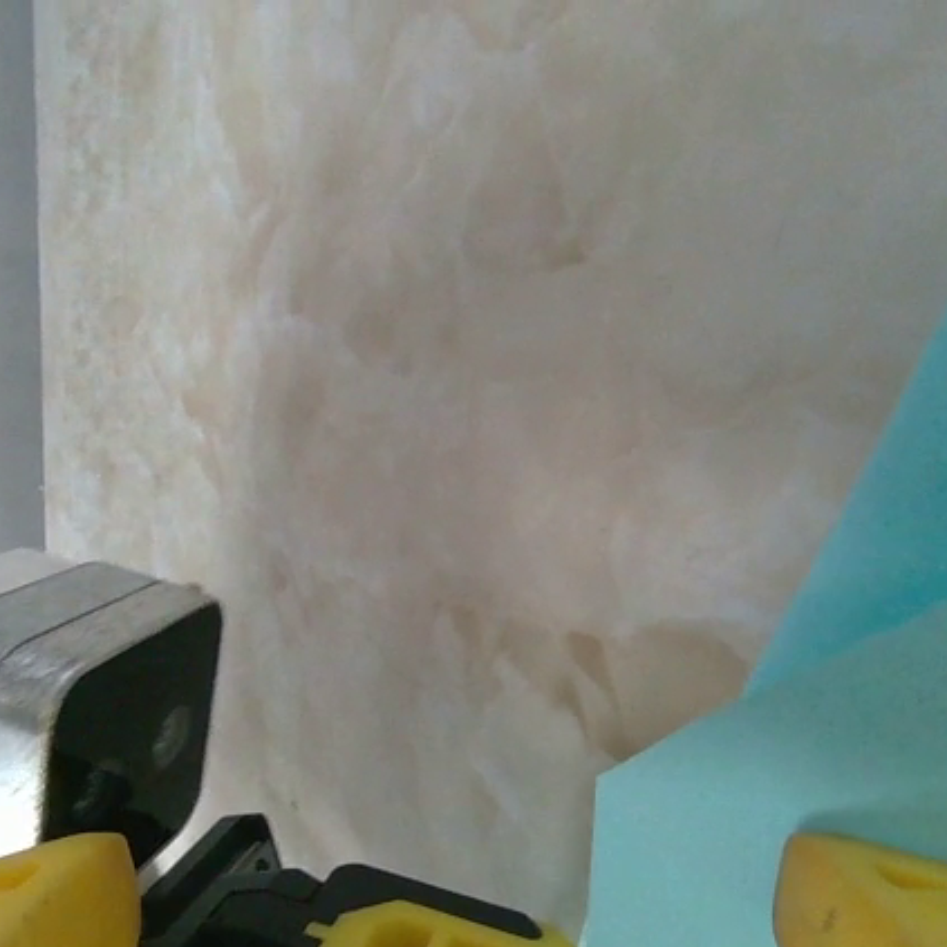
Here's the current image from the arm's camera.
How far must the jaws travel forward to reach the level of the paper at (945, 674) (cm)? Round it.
1
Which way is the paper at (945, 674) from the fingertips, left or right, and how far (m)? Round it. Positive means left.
-0.05
